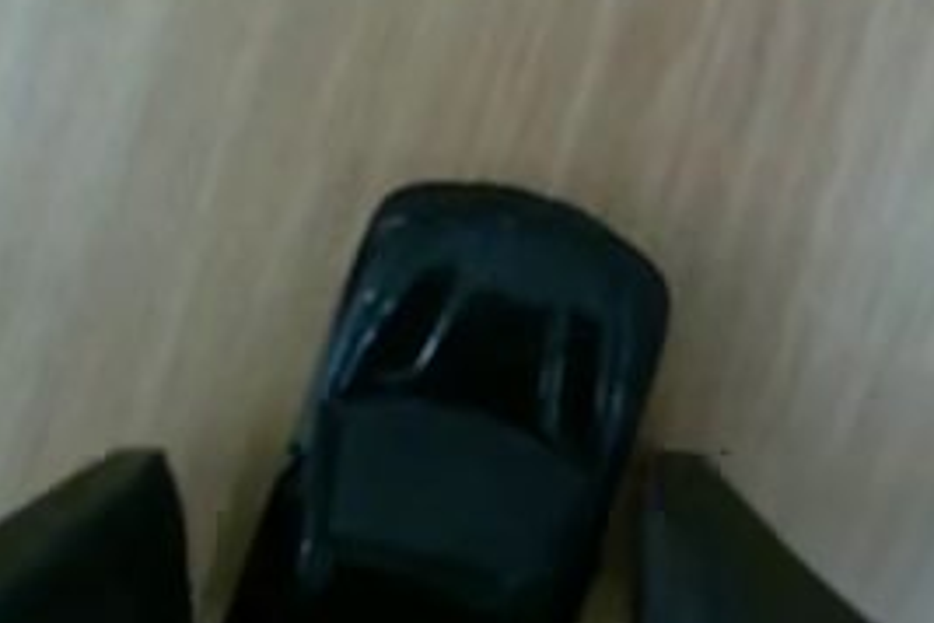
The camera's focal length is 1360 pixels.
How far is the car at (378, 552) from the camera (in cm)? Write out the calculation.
Physical size ≈ 2.8 cm
Endpoints: (262, 512), (576, 621)
Size in pixels = √((576 − 262)² + (621 − 512)²) = 332 px
Distance = focal length × physical size ÷ size in pixels = 1360 × 2.8 ÷ 332 = 11.5 cm
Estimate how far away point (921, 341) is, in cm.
12.8
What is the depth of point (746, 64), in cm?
12.7
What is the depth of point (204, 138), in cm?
12.6
